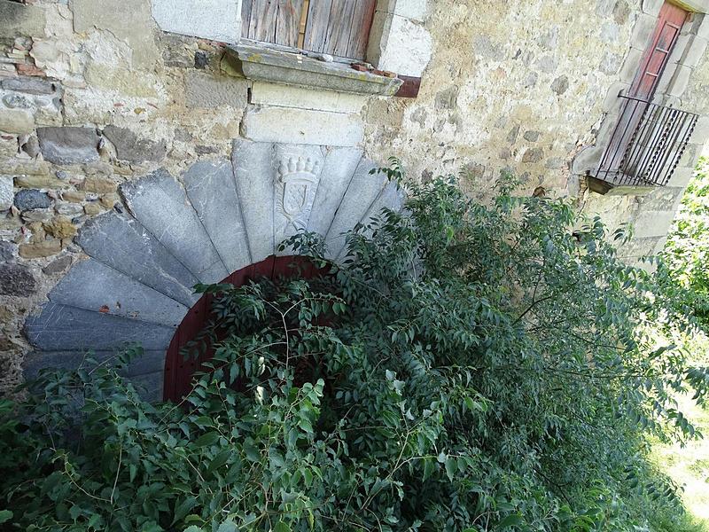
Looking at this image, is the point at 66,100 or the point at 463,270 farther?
the point at 463,270

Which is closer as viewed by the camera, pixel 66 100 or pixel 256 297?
pixel 66 100

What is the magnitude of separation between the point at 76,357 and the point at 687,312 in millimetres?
3384

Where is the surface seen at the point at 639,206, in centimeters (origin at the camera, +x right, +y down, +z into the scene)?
(277, -58, 507)

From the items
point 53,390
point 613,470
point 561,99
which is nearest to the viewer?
point 53,390

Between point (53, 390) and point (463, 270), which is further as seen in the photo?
point (463, 270)

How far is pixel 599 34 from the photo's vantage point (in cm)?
365

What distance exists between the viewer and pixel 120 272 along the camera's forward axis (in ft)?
7.48

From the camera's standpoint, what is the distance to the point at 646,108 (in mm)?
4301

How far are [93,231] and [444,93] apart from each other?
2.03m

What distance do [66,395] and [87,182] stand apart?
2.77ft

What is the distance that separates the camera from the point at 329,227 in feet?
9.60

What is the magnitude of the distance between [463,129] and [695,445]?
4345 millimetres

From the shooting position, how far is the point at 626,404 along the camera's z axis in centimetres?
277

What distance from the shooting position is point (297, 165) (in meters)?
2.62

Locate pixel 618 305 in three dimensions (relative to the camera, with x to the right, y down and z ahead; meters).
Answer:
(1.46, 0.22, 2.89)

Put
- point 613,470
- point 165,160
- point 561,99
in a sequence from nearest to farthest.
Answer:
1. point 165,160
2. point 613,470
3. point 561,99

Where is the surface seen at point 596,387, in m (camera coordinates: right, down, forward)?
(1.40, 0.71, 3.01)

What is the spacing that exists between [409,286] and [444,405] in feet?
2.02

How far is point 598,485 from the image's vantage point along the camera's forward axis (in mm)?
2664

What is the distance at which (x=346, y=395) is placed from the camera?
2.26 m

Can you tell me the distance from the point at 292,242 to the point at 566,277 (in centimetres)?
158

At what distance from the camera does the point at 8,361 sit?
2.13 metres
